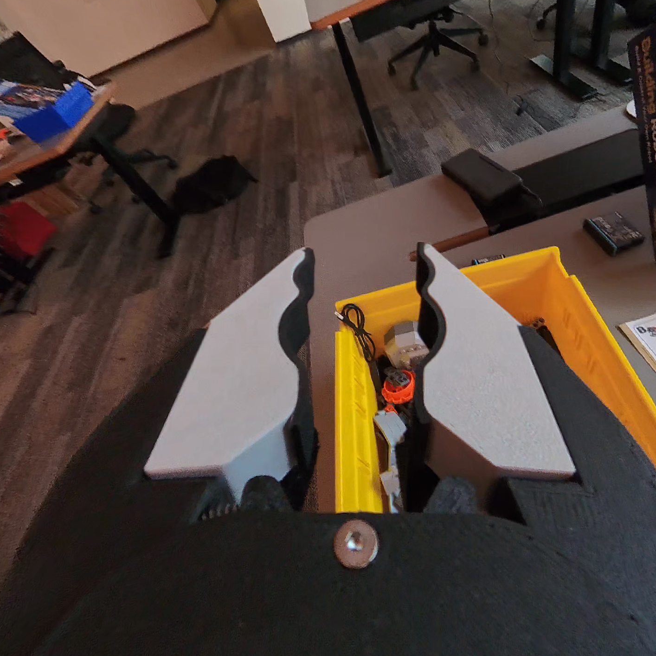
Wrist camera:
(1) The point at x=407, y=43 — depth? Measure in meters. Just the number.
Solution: 2.664
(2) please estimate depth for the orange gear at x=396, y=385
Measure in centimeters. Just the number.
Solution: 37.2
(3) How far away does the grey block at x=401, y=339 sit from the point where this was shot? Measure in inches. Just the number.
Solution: 14.3
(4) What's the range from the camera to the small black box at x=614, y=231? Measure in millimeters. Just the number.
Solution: 387
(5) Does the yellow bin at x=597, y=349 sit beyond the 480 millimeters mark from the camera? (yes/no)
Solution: no
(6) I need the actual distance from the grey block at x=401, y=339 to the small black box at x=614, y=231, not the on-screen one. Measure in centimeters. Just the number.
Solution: 28.4
